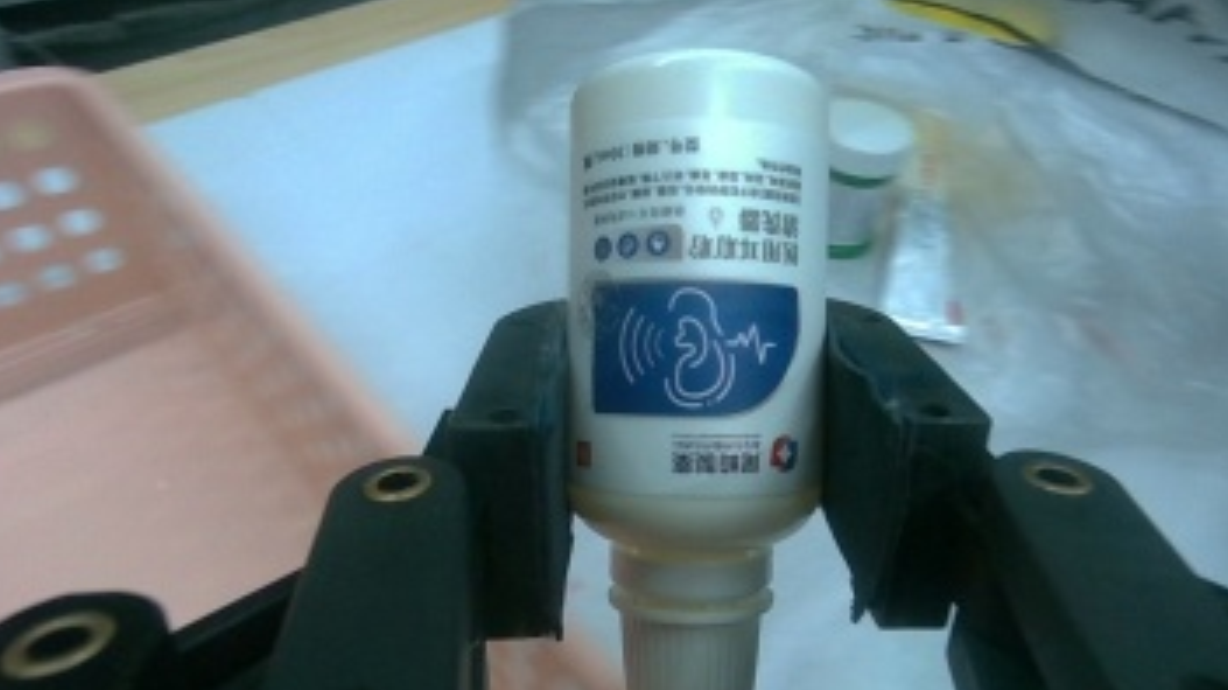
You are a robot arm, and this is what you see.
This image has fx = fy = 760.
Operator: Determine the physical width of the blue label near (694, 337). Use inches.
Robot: It measures about 0.6 inches.
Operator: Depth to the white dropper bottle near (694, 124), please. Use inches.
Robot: I'd estimate 3.5 inches.
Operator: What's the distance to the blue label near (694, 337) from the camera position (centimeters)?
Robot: Close to 9.1 centimeters.
